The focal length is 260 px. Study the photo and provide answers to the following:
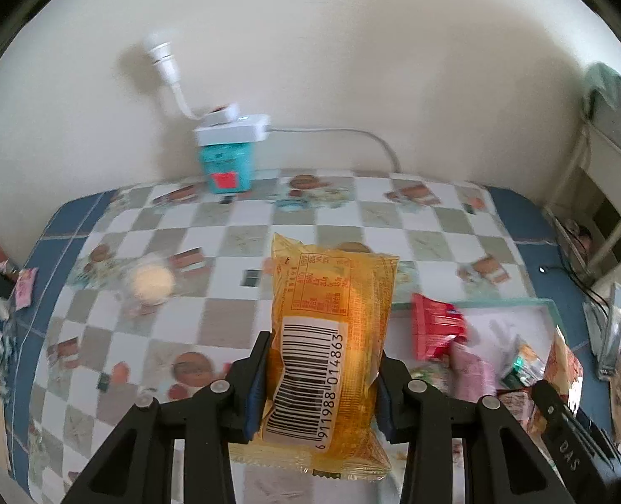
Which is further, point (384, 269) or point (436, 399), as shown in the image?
point (384, 269)

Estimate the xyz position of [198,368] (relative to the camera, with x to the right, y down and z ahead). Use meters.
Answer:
(-0.123, 0.124, 0.238)

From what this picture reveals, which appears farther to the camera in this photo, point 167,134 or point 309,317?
point 167,134

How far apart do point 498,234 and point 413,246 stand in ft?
0.636

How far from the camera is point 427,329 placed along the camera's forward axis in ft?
0.725

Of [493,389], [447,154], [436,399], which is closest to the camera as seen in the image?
[436,399]

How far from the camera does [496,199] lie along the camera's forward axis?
0.443 metres

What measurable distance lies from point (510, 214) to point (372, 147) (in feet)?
1.050

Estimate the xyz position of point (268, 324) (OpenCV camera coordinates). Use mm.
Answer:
(-47, 80, 275)

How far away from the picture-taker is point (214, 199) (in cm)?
42.2

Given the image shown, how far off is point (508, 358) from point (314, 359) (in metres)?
0.279

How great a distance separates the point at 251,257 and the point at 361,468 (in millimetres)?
290

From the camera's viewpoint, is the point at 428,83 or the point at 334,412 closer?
the point at 334,412

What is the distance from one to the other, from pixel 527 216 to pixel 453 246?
278 mm

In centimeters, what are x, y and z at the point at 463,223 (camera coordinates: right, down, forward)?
(26.3, -5.4, 38.4)

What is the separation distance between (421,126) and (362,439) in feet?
1.568

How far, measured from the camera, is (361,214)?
0.390m

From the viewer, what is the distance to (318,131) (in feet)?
1.374

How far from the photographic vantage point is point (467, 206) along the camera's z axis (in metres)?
0.413

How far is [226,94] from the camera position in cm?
35.6

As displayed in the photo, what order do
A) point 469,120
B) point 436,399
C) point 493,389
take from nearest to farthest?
point 436,399
point 493,389
point 469,120

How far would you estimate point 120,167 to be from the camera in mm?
437

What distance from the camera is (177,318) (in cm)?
27.6
